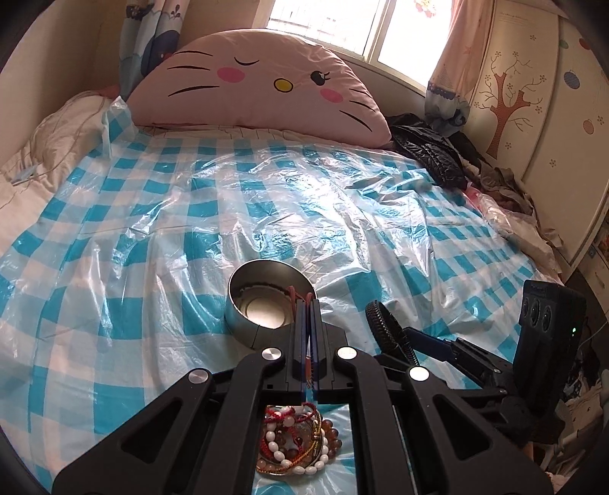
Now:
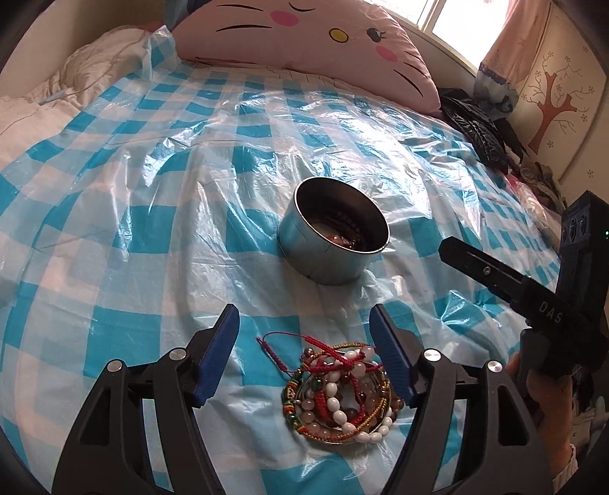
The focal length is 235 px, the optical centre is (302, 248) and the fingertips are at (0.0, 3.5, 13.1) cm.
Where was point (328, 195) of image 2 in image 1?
[263, 275]
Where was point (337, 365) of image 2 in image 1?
[272, 419]
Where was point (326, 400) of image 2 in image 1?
[267, 444]
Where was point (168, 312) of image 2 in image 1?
[147, 385]
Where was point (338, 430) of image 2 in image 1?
[280, 464]
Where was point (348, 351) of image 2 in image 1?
[281, 408]
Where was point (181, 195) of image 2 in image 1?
[145, 287]
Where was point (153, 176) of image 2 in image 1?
[121, 268]
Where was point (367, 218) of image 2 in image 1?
[299, 290]
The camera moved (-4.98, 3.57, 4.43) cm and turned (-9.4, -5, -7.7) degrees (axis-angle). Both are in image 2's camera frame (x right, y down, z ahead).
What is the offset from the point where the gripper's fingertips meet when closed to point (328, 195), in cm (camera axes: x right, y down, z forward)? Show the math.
Same point in image 1: (263, 275)
Lens distortion: small
Without the rotation = (263, 275) rotated by (9.4, 5, 7.7) degrees = (283, 232)
Shift in x = 283 - 328 = -45 px
Pixels from centre = 283 - 302 = -19 px
Depth = (focal length * move right - pixels from centre * move ahead) / shift = (235 * (-4.98) - (-19) * 4.43) / (-45) = (-1170.3 - (-84.17)) / (-45) = -1086.13 / (-45) = 24.1 cm
Right of the camera = (x - centre x) * depth / focal length = (328 - 302) * 24.1 / 235 = 2.7 cm
Down from the camera = (y - centre y) * depth / focal length = (195 - 248) * 24.1 / 235 = -5.4 cm
Offset = (right, down, depth) - fingertips = (2.7, -5.4, 24.1) - (0.0, 3.5, 13.1) = (2.7, -8.9, 11.0) cm
Is that point where the fingertips would close? no
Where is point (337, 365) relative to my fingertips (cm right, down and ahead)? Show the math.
Same point in image 1: (272, 419)
Lens distortion: too large to triangulate
Depth by eye ≈ 13.5 cm
Right of the camera ≈ 2.2 cm
Down from the camera ≈ 7.5 cm
Offset = (right, down, depth) - fingertips = (2.2, 7.5, 13.5) - (0.0, 3.5, 13.1) = (2.2, 4.0, 0.4) cm
Is that point where the fingertips would close? no
